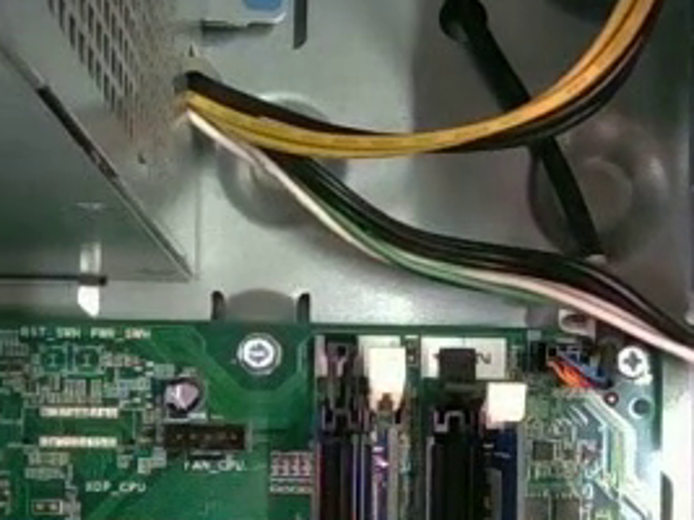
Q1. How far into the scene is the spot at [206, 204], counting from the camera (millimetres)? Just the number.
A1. 212

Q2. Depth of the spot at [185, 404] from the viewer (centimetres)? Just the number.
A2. 19.6

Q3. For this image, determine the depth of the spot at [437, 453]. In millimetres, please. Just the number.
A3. 189

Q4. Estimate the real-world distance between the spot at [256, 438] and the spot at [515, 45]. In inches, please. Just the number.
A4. 3.9

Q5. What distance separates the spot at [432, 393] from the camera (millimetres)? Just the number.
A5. 193

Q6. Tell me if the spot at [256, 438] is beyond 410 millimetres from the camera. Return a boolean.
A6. False

